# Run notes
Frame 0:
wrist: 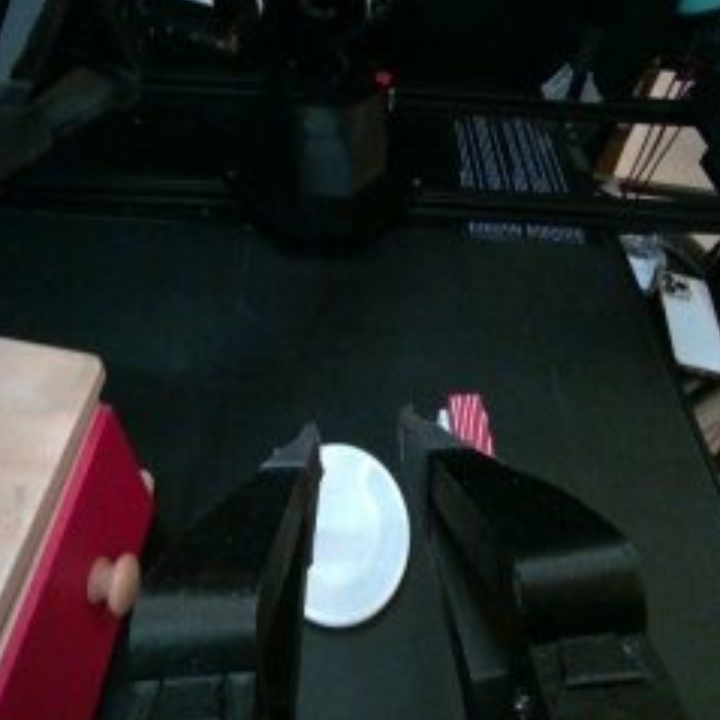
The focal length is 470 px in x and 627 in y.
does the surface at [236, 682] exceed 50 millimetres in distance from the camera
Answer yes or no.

Yes

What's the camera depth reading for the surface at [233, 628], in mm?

70 millimetres

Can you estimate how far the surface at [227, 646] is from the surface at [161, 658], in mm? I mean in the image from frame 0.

10 millimetres

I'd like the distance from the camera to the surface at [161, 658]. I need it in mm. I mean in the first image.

69 millimetres

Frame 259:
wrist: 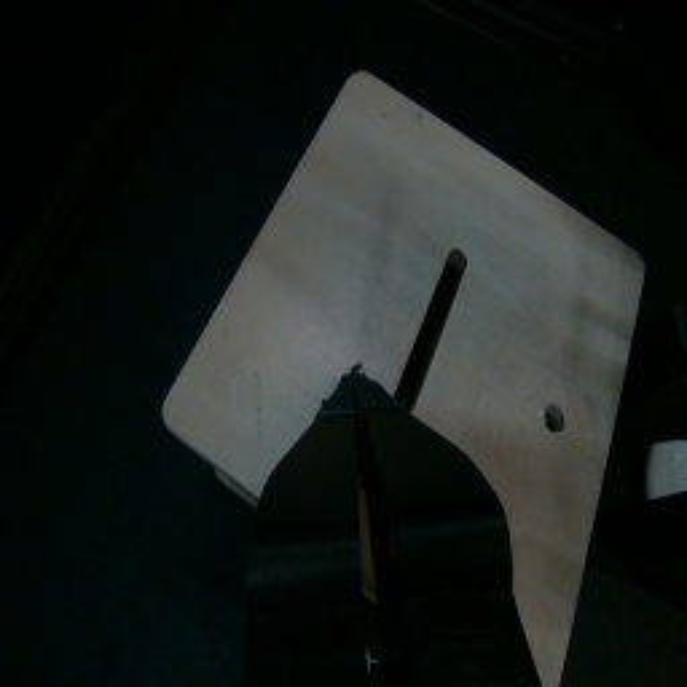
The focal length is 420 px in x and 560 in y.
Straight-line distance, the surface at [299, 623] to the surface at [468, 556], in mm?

31 millimetres

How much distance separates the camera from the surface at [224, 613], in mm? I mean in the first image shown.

70 millimetres

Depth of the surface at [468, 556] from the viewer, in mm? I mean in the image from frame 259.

75 millimetres

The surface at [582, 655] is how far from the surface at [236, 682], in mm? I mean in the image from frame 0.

54 millimetres

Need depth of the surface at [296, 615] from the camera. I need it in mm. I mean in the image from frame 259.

71 millimetres

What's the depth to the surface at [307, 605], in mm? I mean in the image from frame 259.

71 millimetres

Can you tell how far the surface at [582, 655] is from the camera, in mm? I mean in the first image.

75 millimetres

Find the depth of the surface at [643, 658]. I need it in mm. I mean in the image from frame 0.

76 millimetres

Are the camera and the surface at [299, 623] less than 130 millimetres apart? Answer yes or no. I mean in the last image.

Yes

